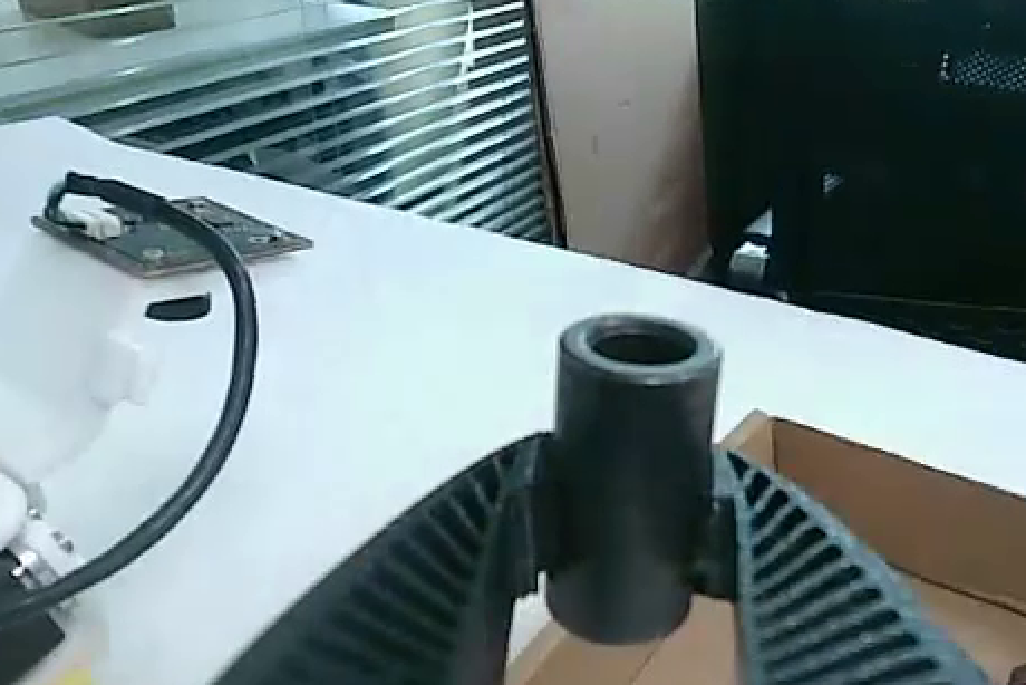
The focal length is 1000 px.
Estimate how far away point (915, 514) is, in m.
0.307
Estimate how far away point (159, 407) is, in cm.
41.0
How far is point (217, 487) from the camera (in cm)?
36.7
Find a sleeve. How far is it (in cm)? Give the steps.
Pixel: (636, 471)
Opposite edges: (619, 644), (634, 314)
Size in pixels = sqrt((634 - 619)^2 + (644 - 314)^2) = 330 px
Actual size: about 4.2 cm
Depth = focal length * actual size / size in pixels = 1000 * 4.2 / 330 = 12.7 cm
